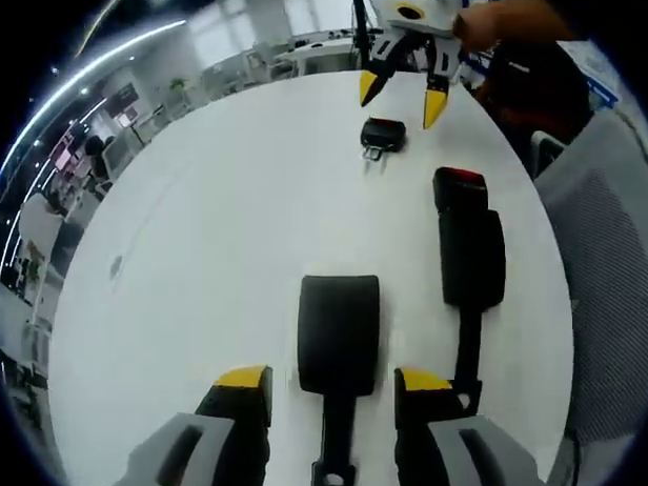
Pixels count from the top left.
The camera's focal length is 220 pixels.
> The point at column 497, row 364 is how far from the camera?
4.2 inches.
> The point at column 316, row 418 is how far from the camera?
4.6 inches.
> The point at column 275, row 357 is how far from the camera?
5.7 inches.
> The point at column 219, row 109 is how far from the camera?
21.1 inches.
> The point at column 418, row 355 is how far from the camera?
5.0 inches.
> The point at column 266, row 95 is how far from the camera?
19.6 inches.
> Depth of the point at column 226, row 190 from the viewer?
10.3 inches.
> How far do you reckon the point at column 316, row 418 is from the point at column 226, row 190?
10.4 inches.
